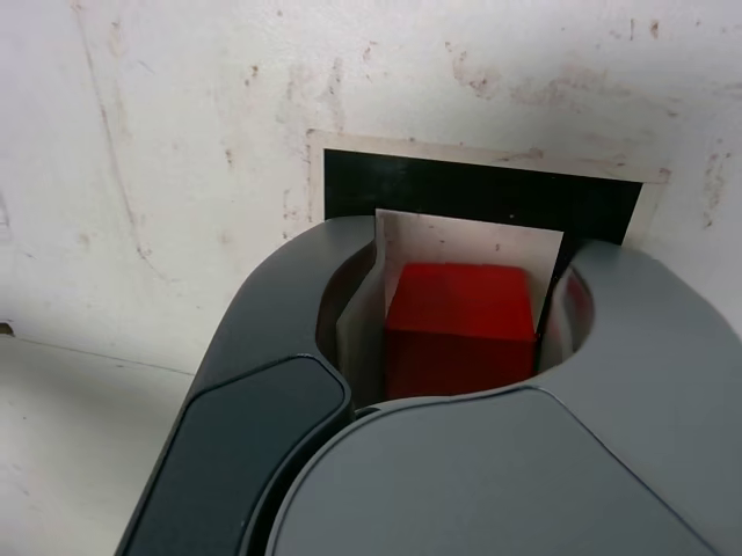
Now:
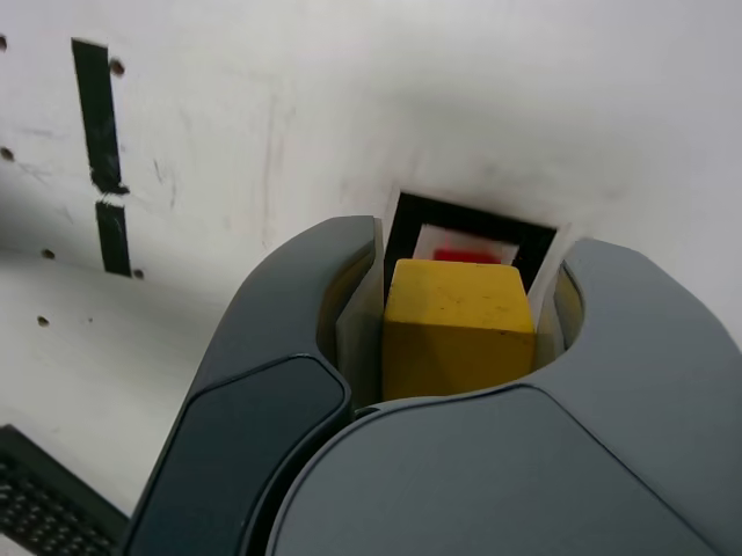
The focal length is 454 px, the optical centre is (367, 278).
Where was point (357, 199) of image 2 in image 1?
[255, 175]
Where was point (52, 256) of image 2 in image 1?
out of view
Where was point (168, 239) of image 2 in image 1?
[21, 275]
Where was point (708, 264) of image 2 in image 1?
out of view
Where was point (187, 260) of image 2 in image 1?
[54, 303]
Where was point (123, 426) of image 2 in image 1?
[63, 525]
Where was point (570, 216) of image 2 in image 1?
[669, 148]
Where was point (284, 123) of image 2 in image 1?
[104, 55]
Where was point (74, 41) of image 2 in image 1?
out of view
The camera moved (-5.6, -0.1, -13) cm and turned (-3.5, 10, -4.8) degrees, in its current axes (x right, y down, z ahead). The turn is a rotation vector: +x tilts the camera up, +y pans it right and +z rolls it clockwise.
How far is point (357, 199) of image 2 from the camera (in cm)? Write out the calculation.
In image 1: (255, 175)
Lens distortion: small
Without the rotation = (255, 175) rotated by (3.5, -10, 4.8) degrees = (175, 125)
Parallax in x = 175 − 357 = -182 px
Pixels from centre = 175 − 367 = -192 px
Depth = (focal length × move right − pixels from centre × move ahead) / parallax = (454 × (-5.6) − (-192) × (-13)) / (-182) = (-2542.4 − 2496) / (-182) = -5038.4 / (-182) = 27.7 cm
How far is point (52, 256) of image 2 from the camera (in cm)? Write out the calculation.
In image 1: out of view, so can't triangulate
Depth ≈ 32.0 cm
